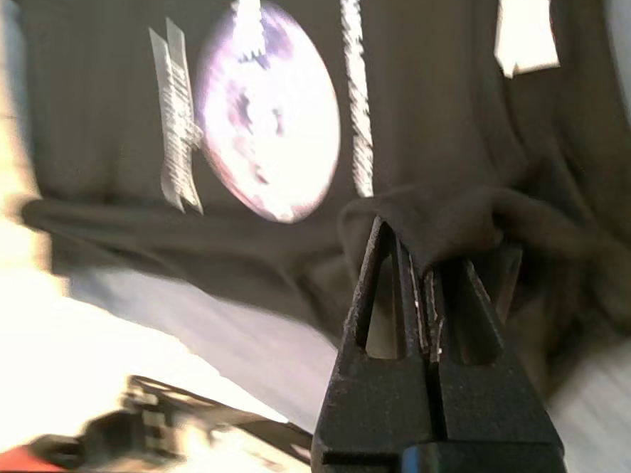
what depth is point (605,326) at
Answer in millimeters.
It's about 168 mm away.
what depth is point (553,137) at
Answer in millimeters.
It's about 169 mm away.
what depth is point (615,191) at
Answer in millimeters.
It's about 159 mm away.
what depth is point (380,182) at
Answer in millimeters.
It's about 232 mm away.
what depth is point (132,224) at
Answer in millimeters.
It's about 460 mm away.
